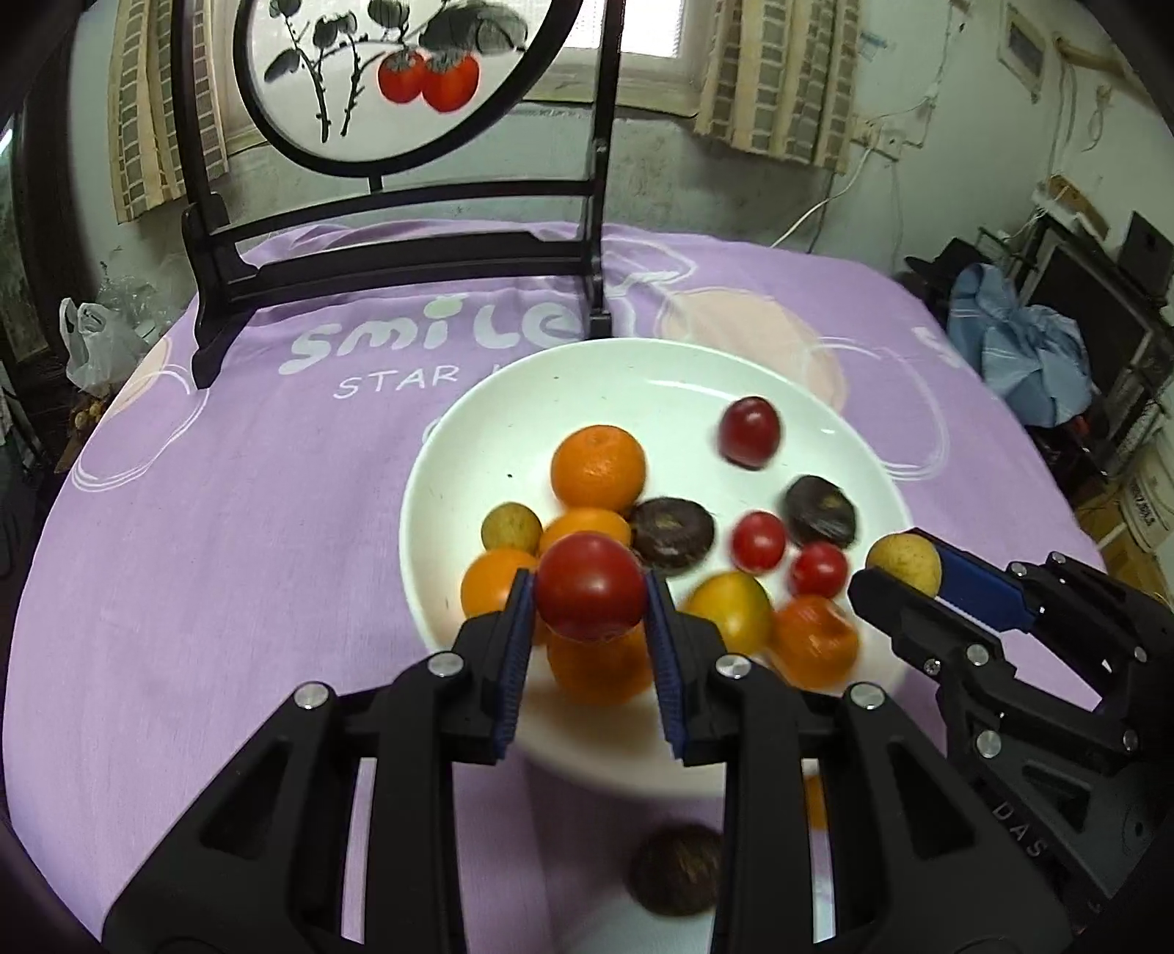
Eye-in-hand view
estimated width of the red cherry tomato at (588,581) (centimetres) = 2.8
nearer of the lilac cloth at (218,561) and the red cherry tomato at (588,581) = red cherry tomato
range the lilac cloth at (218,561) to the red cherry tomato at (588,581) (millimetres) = 213
